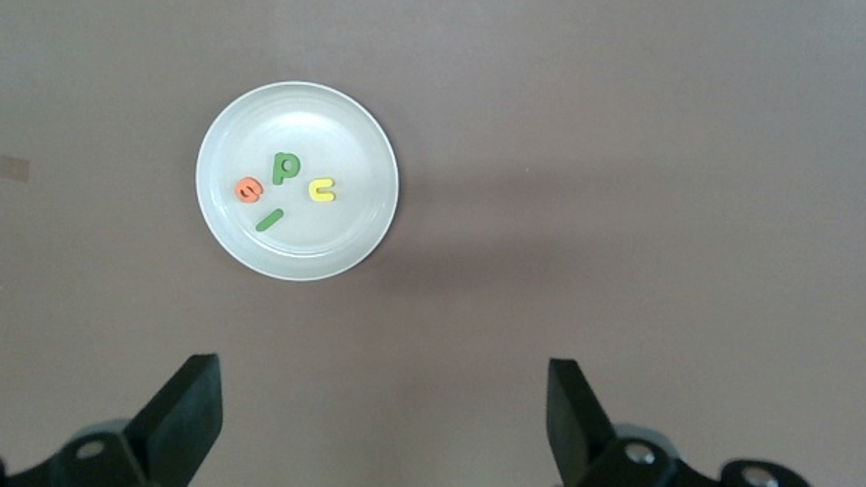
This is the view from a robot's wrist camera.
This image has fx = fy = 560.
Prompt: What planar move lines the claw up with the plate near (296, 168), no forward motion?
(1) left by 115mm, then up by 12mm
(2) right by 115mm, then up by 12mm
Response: 1

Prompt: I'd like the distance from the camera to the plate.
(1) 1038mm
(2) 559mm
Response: 2

